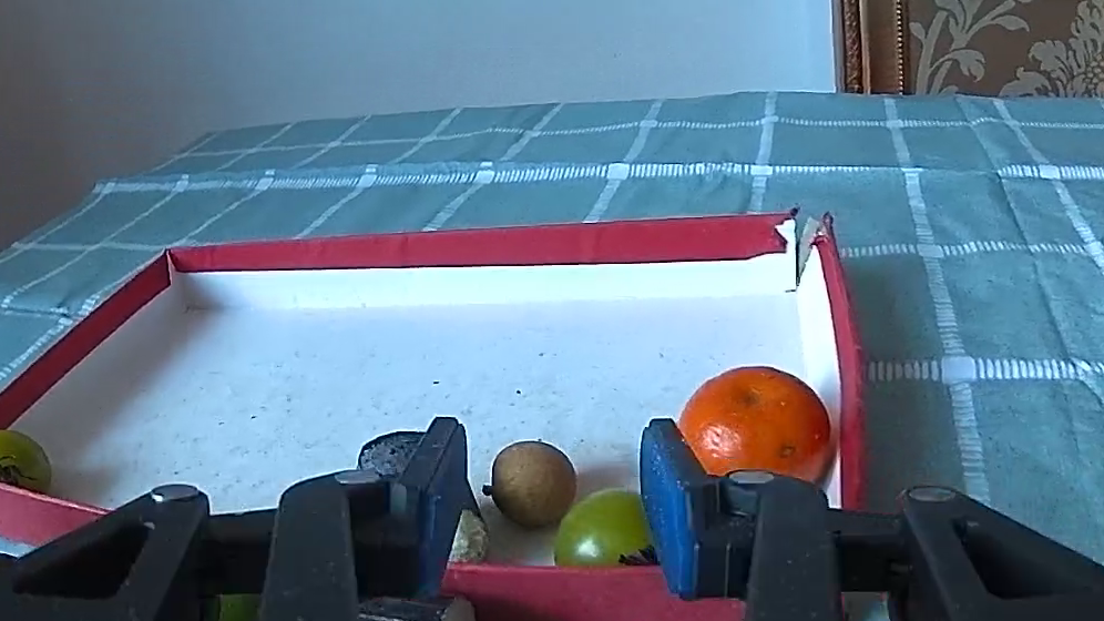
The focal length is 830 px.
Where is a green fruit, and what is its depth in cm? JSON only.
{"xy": [601, 529], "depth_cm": 19.7}
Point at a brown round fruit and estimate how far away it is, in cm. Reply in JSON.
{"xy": [533, 489], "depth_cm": 23.1}
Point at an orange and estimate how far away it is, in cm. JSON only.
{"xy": [760, 419], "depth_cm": 22.5}
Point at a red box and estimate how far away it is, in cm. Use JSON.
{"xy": [243, 369], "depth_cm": 34.3}
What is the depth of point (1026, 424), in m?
0.244
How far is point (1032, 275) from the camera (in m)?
0.332
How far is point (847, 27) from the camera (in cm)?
78.7
